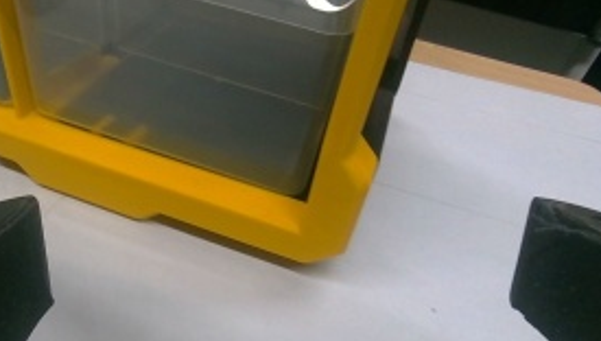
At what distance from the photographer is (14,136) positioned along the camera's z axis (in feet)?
0.561

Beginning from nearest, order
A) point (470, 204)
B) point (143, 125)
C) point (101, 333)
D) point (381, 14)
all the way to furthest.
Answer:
point (381, 14) → point (101, 333) → point (143, 125) → point (470, 204)

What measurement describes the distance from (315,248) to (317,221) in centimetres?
1.2

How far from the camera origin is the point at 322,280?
0.177m

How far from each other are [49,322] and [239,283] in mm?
65

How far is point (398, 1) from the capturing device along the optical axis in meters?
0.115

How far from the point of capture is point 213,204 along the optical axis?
6.41 inches

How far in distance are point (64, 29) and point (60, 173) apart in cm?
5.5

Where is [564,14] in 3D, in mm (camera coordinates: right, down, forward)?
(665, -394, 1325)

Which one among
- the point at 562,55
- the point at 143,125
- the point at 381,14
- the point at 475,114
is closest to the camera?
the point at 381,14

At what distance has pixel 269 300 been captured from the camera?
0.165 m

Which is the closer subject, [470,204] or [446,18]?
[470,204]

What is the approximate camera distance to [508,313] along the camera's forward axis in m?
0.182

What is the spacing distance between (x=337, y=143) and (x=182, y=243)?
0.076m

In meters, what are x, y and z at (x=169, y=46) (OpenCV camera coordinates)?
(-0.042, -0.039, 0.149)

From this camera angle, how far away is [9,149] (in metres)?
0.176

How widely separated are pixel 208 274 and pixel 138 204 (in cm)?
3.7

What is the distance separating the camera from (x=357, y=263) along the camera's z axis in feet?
0.615

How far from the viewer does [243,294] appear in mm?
165

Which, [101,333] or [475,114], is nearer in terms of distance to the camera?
[101,333]

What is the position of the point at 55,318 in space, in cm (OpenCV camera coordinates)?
(-7.9, 4.8, 14.3)

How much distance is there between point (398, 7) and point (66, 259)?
0.442 ft

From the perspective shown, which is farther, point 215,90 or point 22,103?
point 22,103
